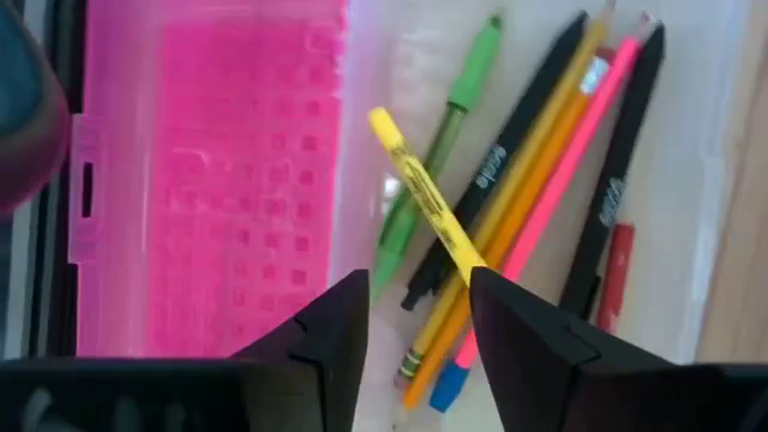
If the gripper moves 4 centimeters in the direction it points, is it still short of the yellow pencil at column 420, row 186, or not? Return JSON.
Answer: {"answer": true}
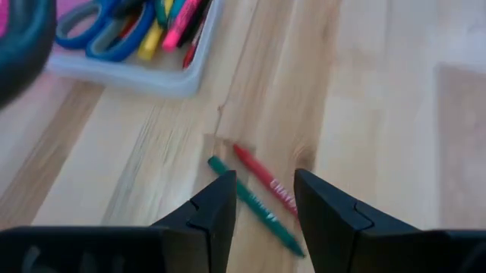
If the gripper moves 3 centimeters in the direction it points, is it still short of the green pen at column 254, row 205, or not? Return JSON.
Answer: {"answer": true}
